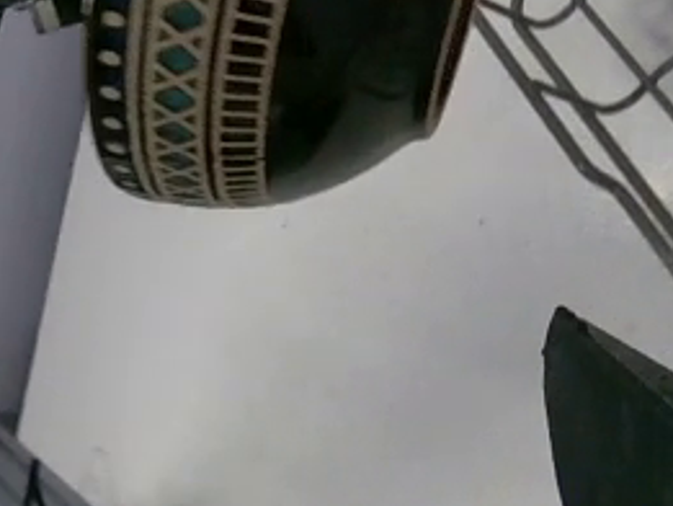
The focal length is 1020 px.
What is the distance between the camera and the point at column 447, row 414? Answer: roughly 0.524 m
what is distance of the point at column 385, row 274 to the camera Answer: roughly 0.574 m
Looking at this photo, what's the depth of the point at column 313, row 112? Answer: roughly 0.191 m
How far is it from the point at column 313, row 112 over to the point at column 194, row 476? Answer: roughly 0.540 m
